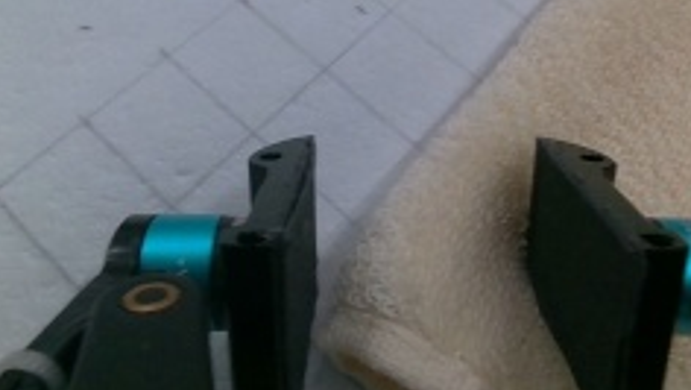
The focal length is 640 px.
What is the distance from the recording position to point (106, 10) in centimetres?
12.6

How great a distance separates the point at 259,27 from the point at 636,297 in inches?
3.46

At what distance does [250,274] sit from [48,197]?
2.28 inches

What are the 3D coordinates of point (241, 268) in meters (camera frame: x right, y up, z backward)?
(-0.011, -0.008, -0.071)

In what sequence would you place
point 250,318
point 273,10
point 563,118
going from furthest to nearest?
point 273,10
point 563,118
point 250,318

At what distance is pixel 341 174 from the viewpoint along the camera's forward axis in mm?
117

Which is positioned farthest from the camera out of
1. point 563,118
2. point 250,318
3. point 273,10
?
point 273,10

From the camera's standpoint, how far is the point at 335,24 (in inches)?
5.07

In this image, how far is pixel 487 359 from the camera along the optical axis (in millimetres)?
89

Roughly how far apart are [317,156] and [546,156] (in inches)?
1.70

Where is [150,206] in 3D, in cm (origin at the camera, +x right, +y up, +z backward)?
(-3.4, -0.2, -11.2)

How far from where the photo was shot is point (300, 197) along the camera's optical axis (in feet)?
0.26

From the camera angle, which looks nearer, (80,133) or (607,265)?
(607,265)

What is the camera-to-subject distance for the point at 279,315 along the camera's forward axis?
72mm

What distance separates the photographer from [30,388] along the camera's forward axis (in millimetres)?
64

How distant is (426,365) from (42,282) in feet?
0.21

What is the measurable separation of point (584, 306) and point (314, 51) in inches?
2.84

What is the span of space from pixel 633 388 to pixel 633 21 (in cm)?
8.9

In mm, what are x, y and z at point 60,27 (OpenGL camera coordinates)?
(-56, 33, -124)

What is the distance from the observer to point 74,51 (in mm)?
122

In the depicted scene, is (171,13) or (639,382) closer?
(639,382)

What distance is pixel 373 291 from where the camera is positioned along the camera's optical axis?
0.289 ft

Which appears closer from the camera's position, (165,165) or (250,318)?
(250,318)
